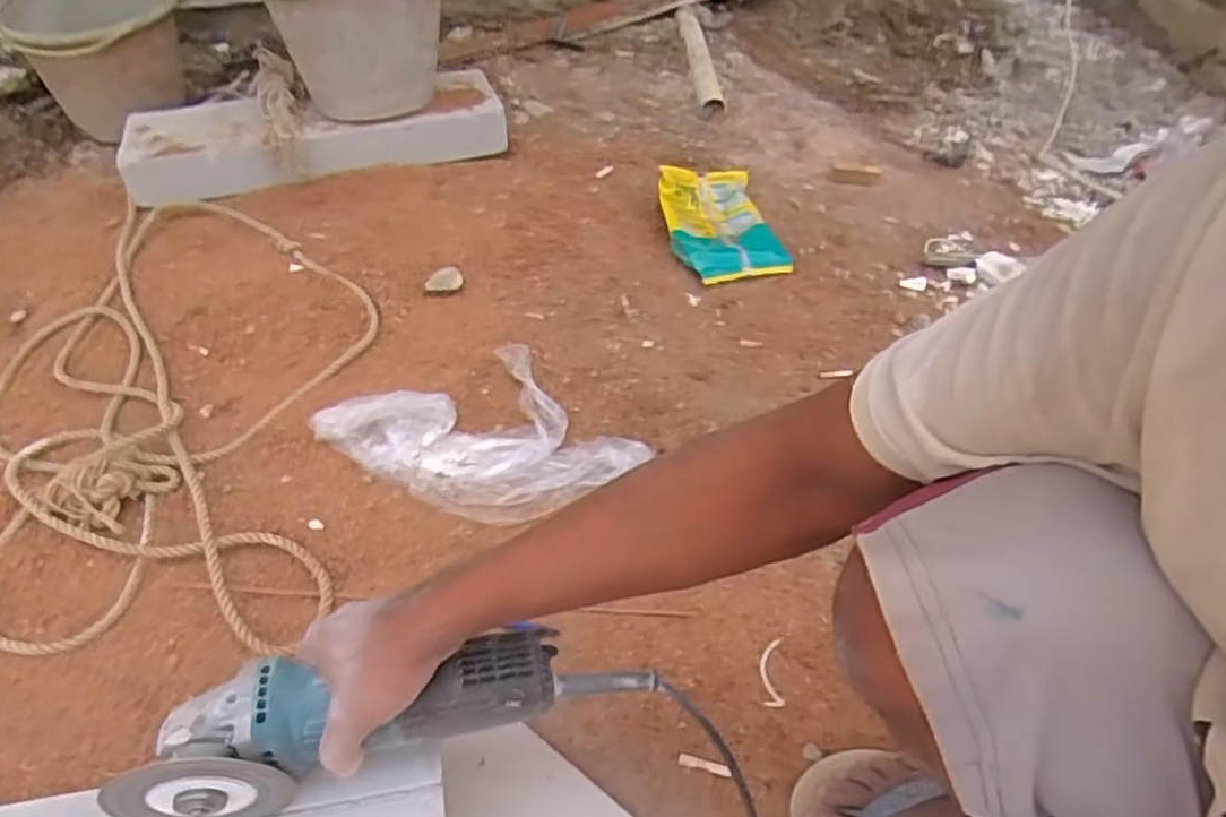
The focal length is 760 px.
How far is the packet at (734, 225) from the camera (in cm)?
115.0
